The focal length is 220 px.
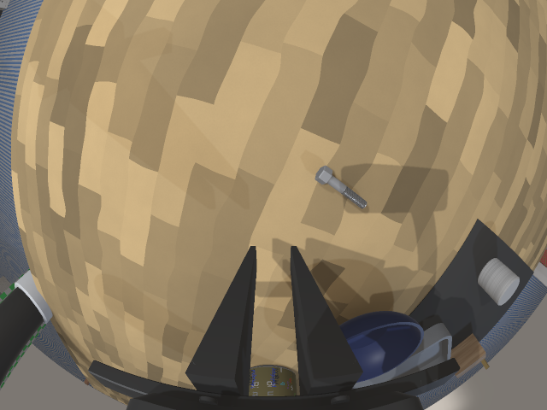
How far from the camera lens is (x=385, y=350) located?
0.19 meters

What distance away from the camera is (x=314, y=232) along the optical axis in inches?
5.86

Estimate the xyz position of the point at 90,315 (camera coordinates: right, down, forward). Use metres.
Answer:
(-0.240, 0.145, 0.197)

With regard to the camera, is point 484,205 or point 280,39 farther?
point 484,205

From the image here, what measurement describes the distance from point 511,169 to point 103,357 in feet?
2.04

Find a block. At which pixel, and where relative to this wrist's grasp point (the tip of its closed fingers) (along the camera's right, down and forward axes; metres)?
(467, 354), offset (0.317, 0.215, 0.077)

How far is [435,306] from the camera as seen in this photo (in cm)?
18.4

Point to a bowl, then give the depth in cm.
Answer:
[382,342], 19.0 cm

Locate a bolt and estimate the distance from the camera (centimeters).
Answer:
[327, 177], 12.5 centimeters

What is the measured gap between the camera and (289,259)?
0.513 feet

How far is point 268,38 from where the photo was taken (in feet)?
0.34

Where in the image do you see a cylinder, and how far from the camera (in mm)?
[498,281], 141 mm

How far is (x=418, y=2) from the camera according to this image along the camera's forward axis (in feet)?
0.28

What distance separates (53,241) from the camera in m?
0.16

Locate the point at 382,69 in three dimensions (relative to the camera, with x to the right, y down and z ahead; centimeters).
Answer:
(6.8, -8.4, 10.9)

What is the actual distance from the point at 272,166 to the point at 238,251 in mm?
64

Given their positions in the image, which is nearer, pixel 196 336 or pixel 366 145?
pixel 366 145

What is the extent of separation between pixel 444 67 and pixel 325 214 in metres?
0.14

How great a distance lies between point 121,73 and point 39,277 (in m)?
0.31

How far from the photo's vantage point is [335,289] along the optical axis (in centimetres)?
16.8

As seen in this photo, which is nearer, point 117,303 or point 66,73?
point 66,73
